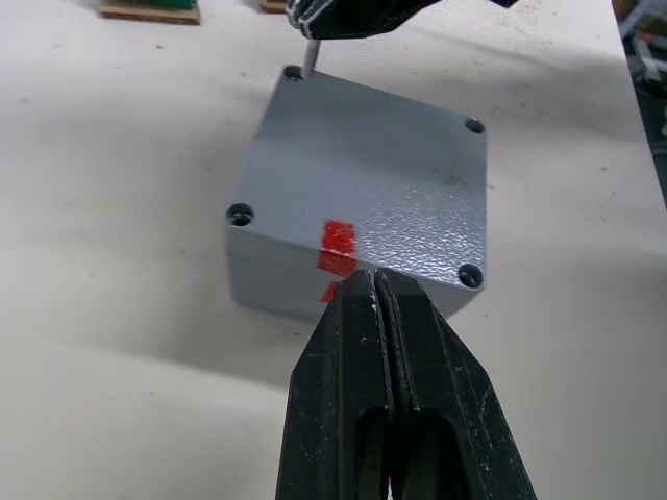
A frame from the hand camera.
### Okay, how far behind the spot at pixel (424, 401) does the spot at pixel (613, 77) sit? Give it in inches. A rough figure will do.
9 inches

### How far does the camera sit from the spot at pixel (128, 386)? Give it in inches. A rough figure will do.
5 inches

### How far does the camera sit from the spot at pixel (585, 210)? Give it in inches. A rough figure will do.
8 inches

